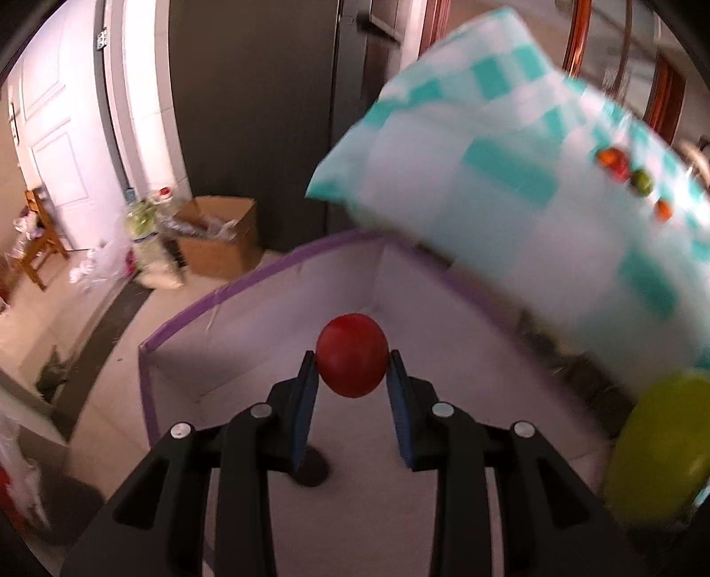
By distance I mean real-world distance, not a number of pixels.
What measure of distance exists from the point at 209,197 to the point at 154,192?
27.5 centimetres

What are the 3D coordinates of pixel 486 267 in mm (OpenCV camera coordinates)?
(85, -16, 162)

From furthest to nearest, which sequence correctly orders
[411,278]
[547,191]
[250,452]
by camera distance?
[411,278] > [547,191] > [250,452]

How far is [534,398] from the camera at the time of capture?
0.653 ft

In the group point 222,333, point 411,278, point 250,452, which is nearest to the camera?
point 250,452

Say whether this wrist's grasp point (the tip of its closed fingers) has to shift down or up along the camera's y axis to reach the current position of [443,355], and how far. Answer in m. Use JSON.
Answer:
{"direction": "down", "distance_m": 0.034}

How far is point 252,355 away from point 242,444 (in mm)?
232

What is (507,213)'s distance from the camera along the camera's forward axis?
0.14 metres

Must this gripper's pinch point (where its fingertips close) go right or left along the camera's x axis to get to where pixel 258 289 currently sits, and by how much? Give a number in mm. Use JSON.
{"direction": "left", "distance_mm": 86}

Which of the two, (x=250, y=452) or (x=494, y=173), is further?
(x=494, y=173)

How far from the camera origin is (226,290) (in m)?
0.21

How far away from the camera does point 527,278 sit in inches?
5.82

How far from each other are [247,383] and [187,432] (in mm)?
229

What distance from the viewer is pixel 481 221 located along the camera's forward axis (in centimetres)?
15.5

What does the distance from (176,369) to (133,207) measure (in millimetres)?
988

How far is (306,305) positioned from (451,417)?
0.756 feet

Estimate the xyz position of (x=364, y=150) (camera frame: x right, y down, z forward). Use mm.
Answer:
(7, -106, 185)

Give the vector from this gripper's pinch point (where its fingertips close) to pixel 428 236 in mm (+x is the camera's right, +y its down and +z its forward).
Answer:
(51, -73, 50)

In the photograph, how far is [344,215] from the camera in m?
0.84

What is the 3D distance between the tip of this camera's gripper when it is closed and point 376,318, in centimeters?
22.8

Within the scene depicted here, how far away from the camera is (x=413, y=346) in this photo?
1.056 feet

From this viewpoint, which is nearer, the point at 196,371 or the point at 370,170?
the point at 370,170

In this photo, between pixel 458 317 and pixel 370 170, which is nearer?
pixel 370 170

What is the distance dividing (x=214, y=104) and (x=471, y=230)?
0.87m

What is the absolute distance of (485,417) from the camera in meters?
0.26

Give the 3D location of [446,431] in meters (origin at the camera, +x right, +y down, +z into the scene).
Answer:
(0.028, 0.043, 0.073)

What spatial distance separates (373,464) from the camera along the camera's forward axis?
0.787 ft
